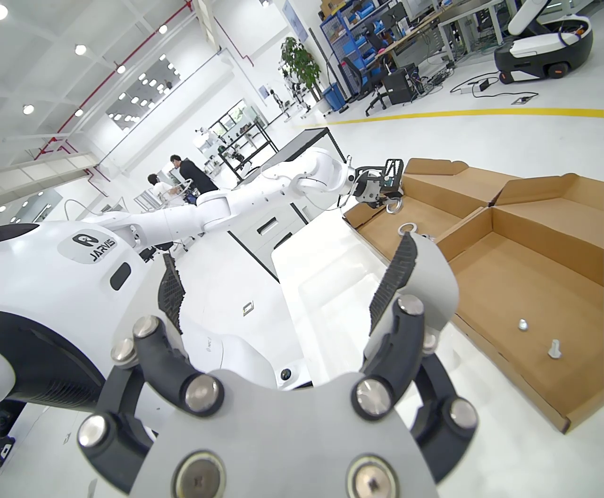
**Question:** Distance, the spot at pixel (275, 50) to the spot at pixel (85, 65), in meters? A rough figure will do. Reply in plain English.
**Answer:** Measured in 3D, the distance from the spot at pixel (275, 50) to the spot at pixel (85, 65) is 3.79 m.

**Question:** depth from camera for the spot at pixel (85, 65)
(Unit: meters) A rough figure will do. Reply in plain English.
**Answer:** The camera sees the spot at pixel (85, 65) at a depth of 3.97 m.

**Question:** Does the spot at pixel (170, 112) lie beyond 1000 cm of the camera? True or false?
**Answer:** False

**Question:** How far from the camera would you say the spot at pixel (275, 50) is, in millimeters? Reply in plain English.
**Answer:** The range from the camera to the spot at pixel (275, 50) is 4968 mm.

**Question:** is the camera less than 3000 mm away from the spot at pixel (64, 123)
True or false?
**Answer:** False

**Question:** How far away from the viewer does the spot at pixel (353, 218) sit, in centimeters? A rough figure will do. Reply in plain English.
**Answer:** The spot at pixel (353, 218) is at a depth of 74 cm.

